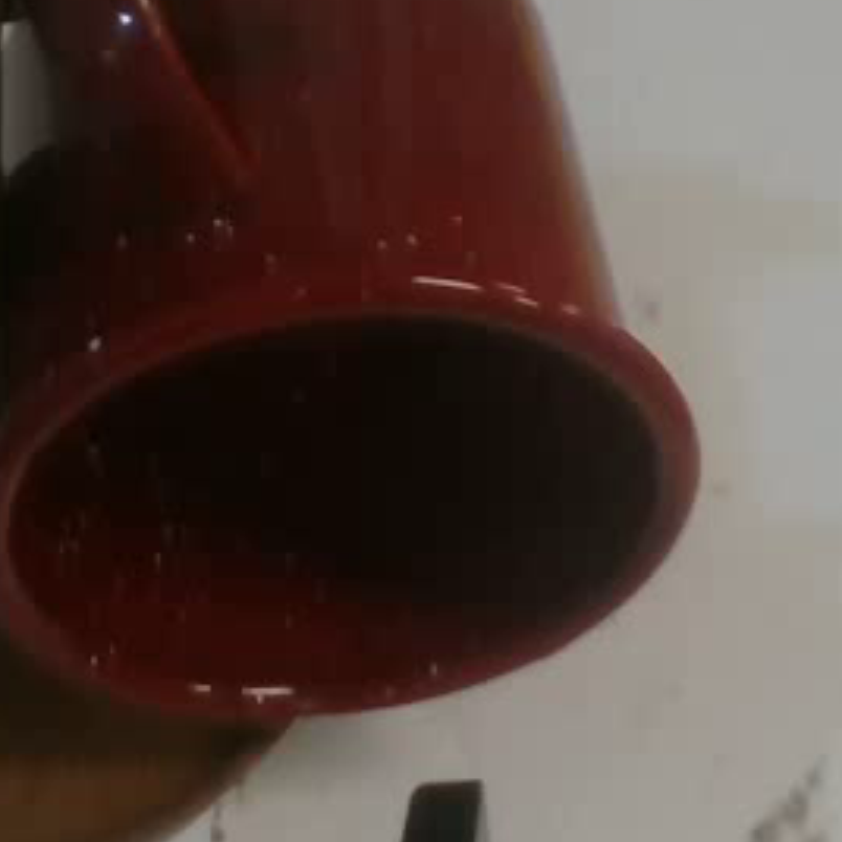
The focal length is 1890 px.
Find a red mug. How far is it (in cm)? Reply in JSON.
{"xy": [334, 447], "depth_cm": 31.3}
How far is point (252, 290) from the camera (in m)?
0.220
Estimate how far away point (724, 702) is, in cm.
35.5
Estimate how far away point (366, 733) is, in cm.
33.4
